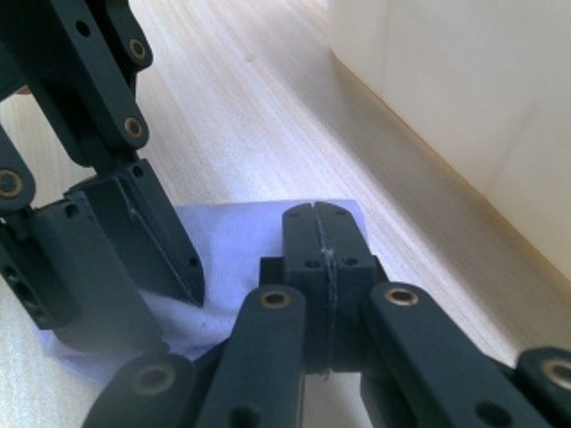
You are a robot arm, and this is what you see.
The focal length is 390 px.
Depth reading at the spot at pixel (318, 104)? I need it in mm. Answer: 168 mm
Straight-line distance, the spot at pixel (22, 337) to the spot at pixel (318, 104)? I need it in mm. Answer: 140 mm
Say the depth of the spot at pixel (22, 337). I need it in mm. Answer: 123 mm
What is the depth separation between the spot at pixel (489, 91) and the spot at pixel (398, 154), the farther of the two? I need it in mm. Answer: 44 mm
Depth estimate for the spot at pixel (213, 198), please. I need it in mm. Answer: 147 mm
